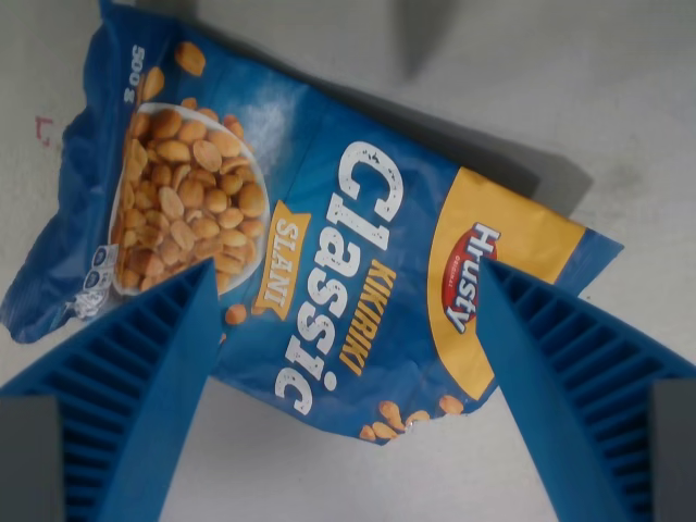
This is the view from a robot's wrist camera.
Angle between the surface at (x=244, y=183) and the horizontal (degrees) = 7
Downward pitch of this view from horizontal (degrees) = 68
